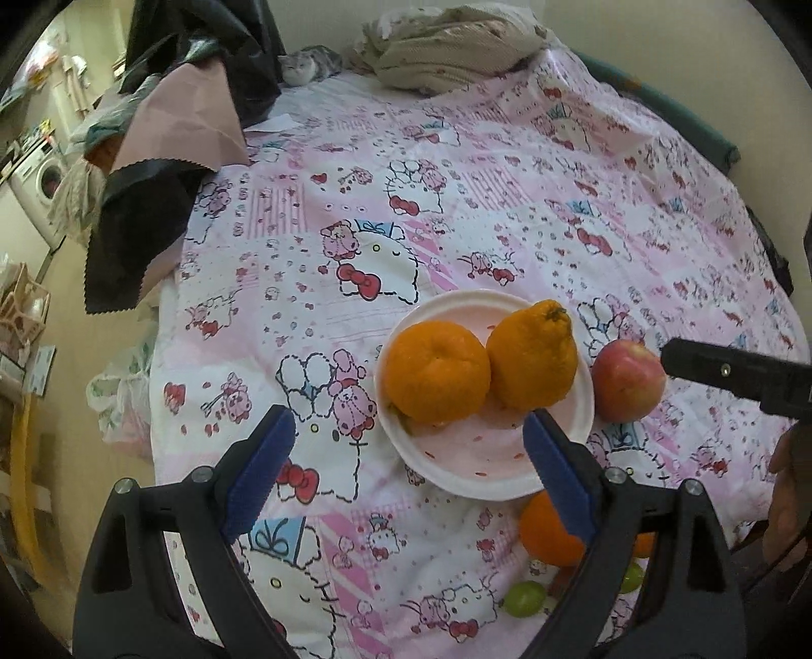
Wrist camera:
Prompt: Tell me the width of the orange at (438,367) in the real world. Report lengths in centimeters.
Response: about 8.0 cm

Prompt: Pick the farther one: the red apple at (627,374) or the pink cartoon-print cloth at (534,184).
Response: the pink cartoon-print cloth

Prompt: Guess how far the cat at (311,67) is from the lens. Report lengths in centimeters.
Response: about 80.0 cm

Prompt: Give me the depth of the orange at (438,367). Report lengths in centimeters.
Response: about 21.4 cm

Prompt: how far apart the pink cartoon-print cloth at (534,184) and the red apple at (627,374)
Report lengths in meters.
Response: about 0.349 m

